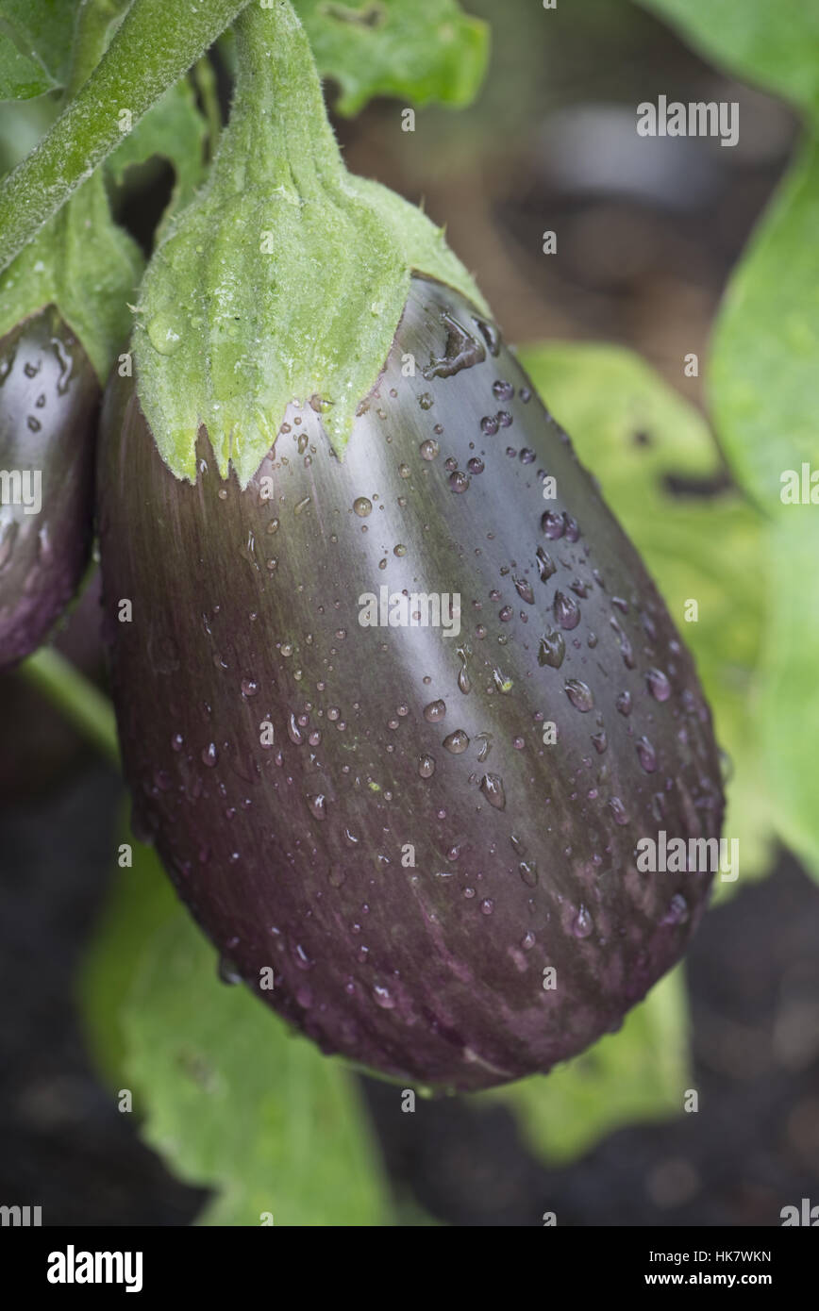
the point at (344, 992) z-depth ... 14.5 inches
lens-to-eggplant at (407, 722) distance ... 13.8 inches
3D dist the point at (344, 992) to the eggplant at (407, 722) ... 2.1 inches
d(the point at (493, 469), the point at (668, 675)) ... 2.1 inches
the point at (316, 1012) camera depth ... 14.7 inches
